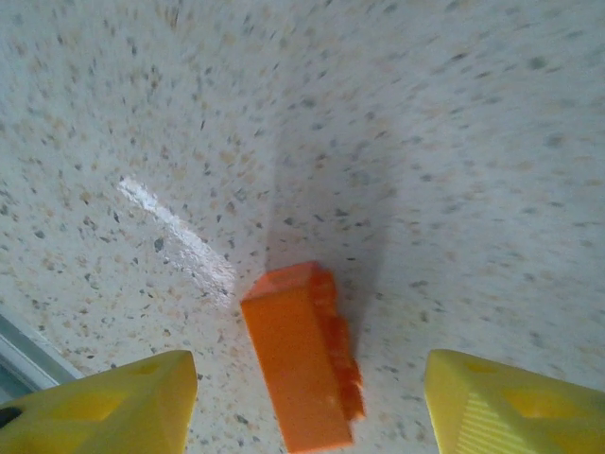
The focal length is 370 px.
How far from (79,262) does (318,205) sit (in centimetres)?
9.3

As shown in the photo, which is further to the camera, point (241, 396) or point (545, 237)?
point (241, 396)

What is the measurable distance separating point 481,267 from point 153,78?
0.127 meters

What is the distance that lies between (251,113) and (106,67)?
2.13 inches

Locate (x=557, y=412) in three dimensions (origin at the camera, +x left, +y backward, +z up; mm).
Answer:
(-47, -67, -33)

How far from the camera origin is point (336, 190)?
0.124 m

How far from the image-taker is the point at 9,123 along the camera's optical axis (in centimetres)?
13.4

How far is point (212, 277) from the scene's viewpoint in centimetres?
13.3

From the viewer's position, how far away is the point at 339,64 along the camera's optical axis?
0.118m

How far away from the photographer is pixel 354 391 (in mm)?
112

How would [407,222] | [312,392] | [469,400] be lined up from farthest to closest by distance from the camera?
[407,222], [312,392], [469,400]

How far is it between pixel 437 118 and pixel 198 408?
135mm

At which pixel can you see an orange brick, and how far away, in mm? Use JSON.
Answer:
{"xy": [298, 364], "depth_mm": 101}

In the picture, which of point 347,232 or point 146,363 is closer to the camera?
point 146,363

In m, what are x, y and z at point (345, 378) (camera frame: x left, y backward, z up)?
(-0.012, -0.108, -0.043)

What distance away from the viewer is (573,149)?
113 mm

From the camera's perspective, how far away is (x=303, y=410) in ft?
0.336

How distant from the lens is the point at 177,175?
12.9 centimetres
